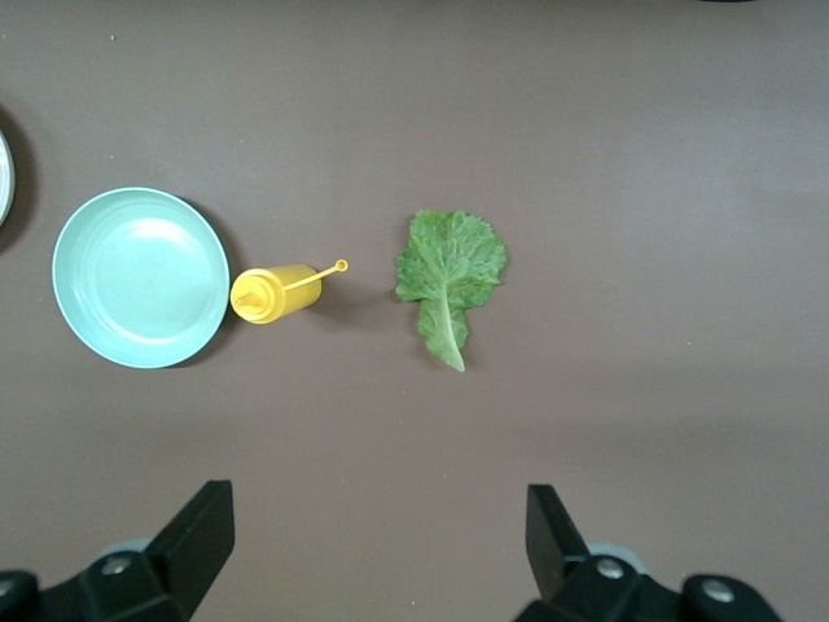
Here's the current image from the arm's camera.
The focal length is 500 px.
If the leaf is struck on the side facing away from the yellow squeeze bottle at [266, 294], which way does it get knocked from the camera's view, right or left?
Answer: left
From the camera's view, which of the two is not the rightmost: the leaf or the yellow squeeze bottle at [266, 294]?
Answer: the yellow squeeze bottle
